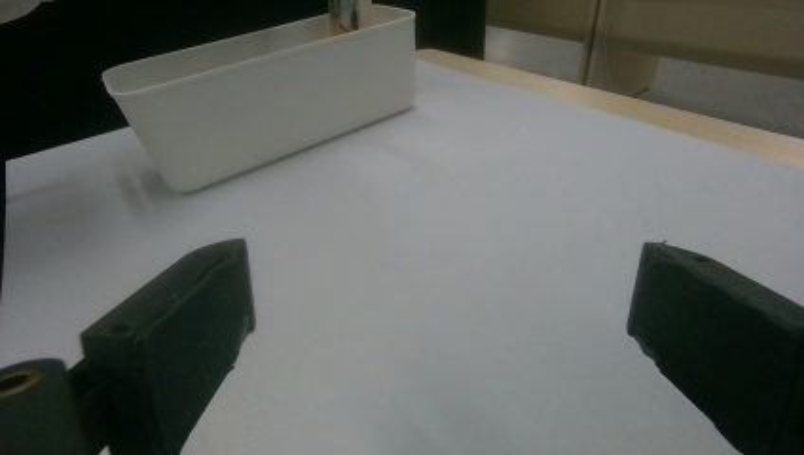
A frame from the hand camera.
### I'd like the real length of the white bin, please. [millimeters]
Looks like 256mm.

